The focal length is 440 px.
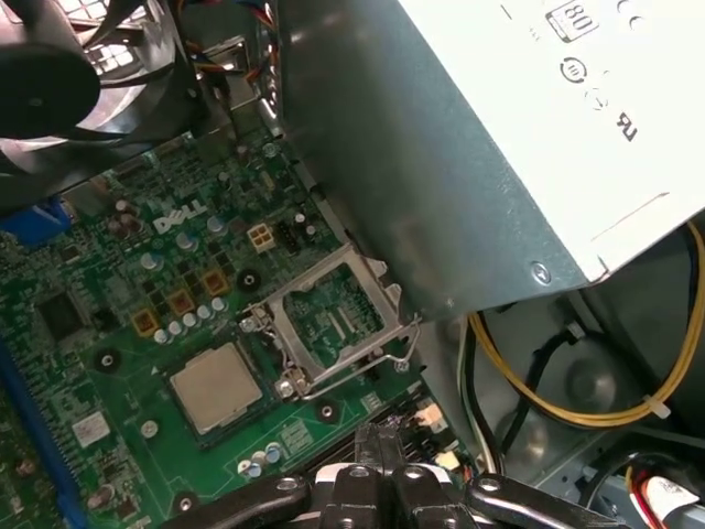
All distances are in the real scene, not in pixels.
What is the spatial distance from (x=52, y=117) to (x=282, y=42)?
0.292ft

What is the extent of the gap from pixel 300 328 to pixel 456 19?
0.514 ft

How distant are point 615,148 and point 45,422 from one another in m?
0.238

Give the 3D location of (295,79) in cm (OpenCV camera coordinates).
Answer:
(-2.4, -8.1, 18.6)

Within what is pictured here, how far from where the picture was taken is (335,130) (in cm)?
17.6

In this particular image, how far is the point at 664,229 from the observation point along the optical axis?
92 mm

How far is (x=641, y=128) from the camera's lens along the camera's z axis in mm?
96

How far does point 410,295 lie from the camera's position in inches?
7.86

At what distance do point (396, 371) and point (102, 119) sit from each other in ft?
0.551

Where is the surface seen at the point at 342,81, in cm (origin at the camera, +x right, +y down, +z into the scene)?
(-0.3, -6.3, 14.5)

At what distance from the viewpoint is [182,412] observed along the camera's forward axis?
7.91 inches

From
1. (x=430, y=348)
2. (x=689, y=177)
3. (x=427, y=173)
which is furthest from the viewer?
(x=430, y=348)

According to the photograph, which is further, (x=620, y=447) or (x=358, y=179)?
(x=620, y=447)

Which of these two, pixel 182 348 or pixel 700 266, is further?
pixel 182 348

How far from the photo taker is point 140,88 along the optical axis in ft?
0.527

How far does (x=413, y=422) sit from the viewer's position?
0.206 m

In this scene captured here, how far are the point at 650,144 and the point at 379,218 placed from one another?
0.104 meters

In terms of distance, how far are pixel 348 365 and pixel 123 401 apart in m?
0.106

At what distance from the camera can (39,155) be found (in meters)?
0.159

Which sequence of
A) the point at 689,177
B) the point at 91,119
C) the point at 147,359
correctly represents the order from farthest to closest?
1. the point at 147,359
2. the point at 91,119
3. the point at 689,177

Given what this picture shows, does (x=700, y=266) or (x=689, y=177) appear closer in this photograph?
(x=689, y=177)

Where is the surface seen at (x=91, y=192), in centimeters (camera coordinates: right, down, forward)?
(-12.6, -3.8, 21.0)

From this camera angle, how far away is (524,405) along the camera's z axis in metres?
0.233
